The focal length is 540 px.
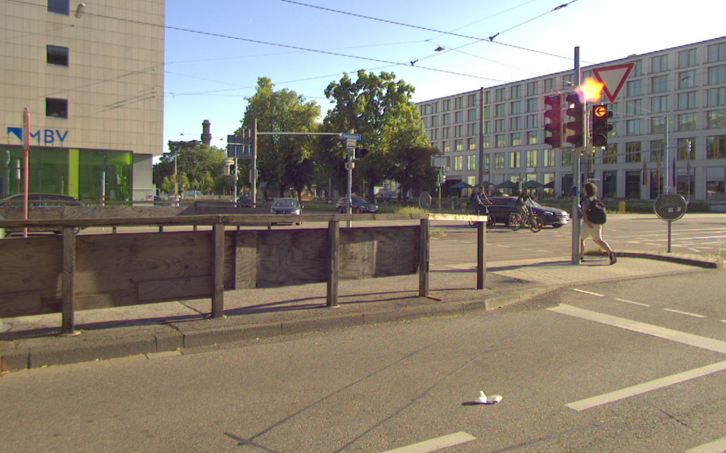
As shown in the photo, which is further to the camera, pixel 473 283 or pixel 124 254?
pixel 473 283

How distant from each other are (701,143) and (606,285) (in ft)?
272

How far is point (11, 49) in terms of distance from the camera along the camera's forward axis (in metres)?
32.5

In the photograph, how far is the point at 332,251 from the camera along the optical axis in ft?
21.2

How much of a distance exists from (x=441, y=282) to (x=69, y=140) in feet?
112

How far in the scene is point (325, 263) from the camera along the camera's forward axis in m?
6.47

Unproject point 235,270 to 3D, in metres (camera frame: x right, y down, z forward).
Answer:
(-1.39, 0.46, 5.87)

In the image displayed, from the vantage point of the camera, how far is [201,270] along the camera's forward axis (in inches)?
222

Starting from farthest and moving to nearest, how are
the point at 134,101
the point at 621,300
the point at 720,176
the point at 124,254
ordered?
the point at 720,176
the point at 134,101
the point at 621,300
the point at 124,254

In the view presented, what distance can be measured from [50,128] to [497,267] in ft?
97.5

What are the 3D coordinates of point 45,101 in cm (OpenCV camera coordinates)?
(-2308, -867, 3768)

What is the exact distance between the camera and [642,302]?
789 centimetres

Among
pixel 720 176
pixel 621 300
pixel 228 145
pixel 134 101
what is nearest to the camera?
pixel 621 300

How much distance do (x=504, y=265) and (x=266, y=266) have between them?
227 inches

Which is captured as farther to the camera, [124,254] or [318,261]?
[318,261]

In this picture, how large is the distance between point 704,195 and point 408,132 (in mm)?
47548

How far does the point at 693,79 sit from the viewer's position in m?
78.9

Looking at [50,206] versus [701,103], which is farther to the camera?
[701,103]

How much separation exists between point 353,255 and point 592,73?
735 centimetres

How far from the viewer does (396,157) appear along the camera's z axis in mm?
58813

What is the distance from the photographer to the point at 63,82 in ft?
112

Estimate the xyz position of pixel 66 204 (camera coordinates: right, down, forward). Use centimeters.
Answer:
(-885, -62, 1572)

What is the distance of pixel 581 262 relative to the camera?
1127 centimetres
